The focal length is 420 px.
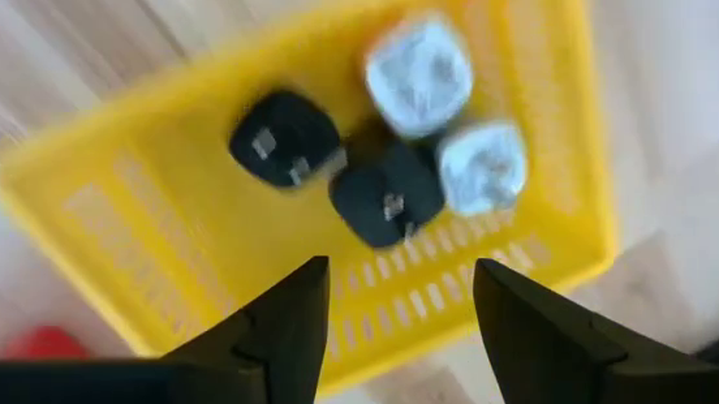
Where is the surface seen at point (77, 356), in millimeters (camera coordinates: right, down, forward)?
(-123, 67, 185)

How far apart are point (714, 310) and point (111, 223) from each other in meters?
0.308

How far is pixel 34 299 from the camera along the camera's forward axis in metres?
0.177

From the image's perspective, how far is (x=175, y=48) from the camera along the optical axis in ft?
0.478

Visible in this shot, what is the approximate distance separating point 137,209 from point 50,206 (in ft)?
0.120

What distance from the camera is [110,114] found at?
10.1 centimetres

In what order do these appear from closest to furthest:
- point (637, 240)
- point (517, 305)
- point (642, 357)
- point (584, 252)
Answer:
point (642, 357) < point (517, 305) < point (584, 252) < point (637, 240)

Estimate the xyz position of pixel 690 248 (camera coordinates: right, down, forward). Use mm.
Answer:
(174, 24, 219)

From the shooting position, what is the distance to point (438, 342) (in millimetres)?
142

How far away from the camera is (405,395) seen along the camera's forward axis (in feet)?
0.763

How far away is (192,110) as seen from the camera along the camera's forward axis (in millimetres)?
151

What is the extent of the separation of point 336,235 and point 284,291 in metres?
0.097

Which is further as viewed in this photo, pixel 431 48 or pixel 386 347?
pixel 386 347

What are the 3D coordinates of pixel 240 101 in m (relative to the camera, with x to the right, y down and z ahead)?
(-0.043, -0.036, 0.152)

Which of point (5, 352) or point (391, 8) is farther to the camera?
point (5, 352)

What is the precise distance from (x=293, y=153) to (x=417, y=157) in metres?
0.039

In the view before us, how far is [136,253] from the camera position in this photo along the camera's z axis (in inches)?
5.57

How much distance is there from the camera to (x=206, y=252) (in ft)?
0.570

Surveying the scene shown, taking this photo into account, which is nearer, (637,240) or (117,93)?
(117,93)

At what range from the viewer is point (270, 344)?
0.063m

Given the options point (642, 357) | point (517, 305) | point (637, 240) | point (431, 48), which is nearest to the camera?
point (642, 357)

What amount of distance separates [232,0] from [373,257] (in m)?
0.112

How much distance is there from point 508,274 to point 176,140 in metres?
0.123
